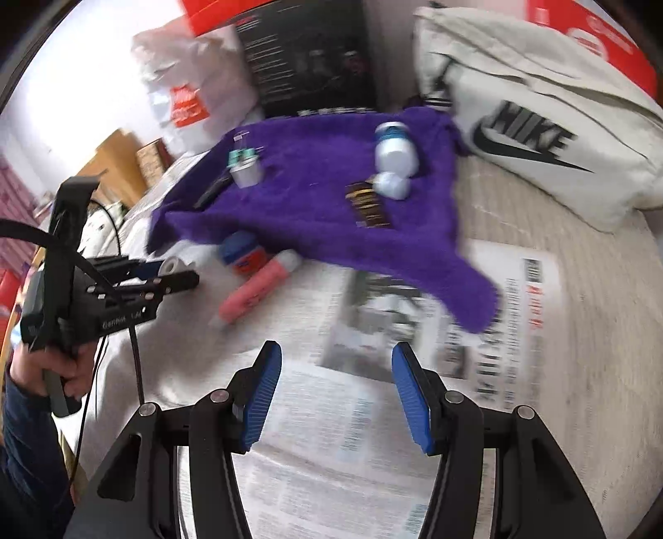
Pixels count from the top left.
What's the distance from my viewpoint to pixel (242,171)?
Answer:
26.7 cm
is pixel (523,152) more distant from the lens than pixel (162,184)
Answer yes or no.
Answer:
no
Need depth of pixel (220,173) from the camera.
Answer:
32.8 cm
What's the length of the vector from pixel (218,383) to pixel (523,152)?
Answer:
35.4 cm
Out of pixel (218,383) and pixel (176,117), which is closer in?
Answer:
pixel (218,383)
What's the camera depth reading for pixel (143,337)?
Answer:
20.1 cm
